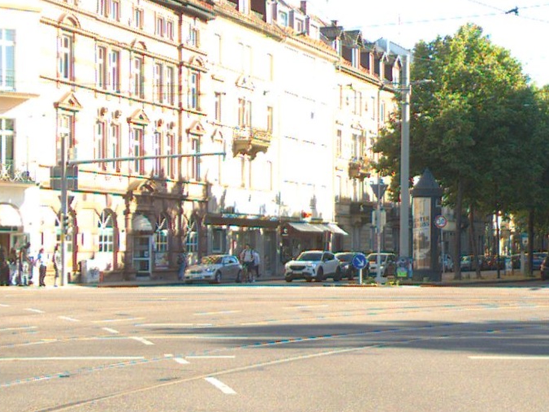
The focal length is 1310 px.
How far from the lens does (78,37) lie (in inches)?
2519

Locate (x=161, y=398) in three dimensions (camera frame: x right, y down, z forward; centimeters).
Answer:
(-102, 167, 1209)

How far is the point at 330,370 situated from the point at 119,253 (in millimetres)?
53773

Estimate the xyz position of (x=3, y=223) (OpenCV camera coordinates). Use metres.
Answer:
(-11.73, 0.71, 58.76)

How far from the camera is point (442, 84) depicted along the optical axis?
221 feet

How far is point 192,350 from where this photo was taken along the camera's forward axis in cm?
1736

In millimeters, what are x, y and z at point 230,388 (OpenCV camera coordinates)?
(-431, 1700, 12956)

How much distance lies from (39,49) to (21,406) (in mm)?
50351

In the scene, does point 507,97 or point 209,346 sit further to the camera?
point 507,97

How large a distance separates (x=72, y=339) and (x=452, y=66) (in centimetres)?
5055

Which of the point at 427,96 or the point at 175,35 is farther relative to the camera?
the point at 175,35

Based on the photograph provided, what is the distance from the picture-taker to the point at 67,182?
59.2m

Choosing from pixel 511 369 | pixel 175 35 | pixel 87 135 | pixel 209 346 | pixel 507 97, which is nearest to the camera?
pixel 511 369

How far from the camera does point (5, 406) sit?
11.5 metres

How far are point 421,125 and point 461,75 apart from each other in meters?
3.31

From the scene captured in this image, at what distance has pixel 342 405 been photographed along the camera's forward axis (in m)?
11.8

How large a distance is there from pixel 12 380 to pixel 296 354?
162 inches

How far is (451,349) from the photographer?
57.5 ft

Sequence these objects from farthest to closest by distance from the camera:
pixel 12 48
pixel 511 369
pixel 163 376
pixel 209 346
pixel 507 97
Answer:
pixel 507 97 > pixel 12 48 > pixel 209 346 > pixel 511 369 > pixel 163 376

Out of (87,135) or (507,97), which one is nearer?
(87,135)

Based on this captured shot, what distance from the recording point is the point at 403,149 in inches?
2423

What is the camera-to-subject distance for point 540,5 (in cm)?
2315

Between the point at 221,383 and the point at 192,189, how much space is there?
62200mm
